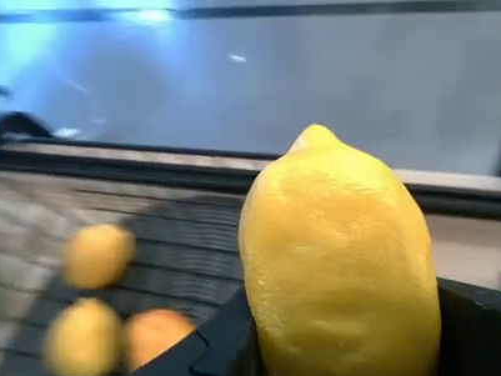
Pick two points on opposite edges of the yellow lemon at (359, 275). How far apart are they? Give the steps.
Actual size ≈ 3.9 cm
Opposite edges: (245, 293), (433, 264)
Size in the image = √((433 − 245)² + (293 − 264)²) = 190 px
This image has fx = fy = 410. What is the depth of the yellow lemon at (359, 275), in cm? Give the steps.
Depth = focal length × actual size ÷ size in the image = 410 × 3.9 ÷ 190 = 8.4 cm
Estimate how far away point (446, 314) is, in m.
0.085
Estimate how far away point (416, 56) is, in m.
1.571
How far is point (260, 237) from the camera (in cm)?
8.4
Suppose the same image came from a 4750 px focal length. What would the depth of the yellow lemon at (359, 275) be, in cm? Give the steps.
Depth = focal length × actual size ÷ size in the image = 4750 × 3.9 ÷ 190 = 97.5 cm
